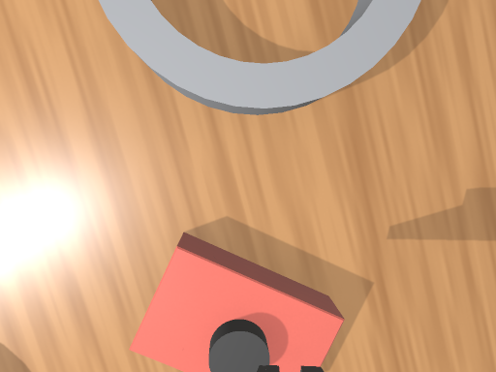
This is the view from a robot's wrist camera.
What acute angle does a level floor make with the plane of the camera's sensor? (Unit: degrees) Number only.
7
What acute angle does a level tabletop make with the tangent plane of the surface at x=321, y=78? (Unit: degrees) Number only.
0
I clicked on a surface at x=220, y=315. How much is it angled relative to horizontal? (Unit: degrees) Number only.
0
